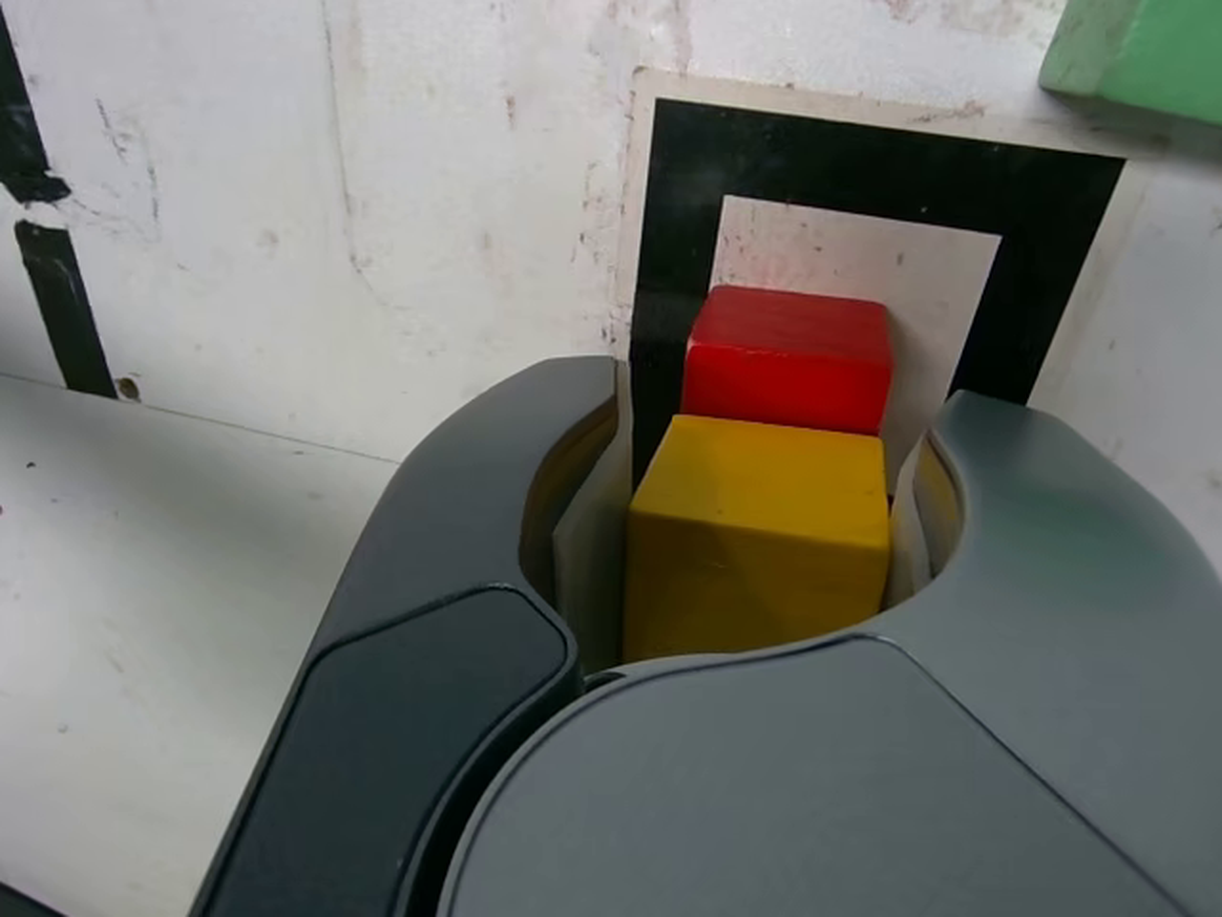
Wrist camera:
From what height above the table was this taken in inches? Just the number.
7.0
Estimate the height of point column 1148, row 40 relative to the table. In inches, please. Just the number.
1.5
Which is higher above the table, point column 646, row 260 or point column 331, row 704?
point column 331, row 704
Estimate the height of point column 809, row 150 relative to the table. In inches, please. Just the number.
0.0
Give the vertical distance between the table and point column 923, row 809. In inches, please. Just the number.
5.5
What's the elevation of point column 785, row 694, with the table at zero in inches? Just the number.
5.2
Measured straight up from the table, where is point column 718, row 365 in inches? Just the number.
1.7
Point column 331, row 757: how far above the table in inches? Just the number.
5.6
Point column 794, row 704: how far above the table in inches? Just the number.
5.3
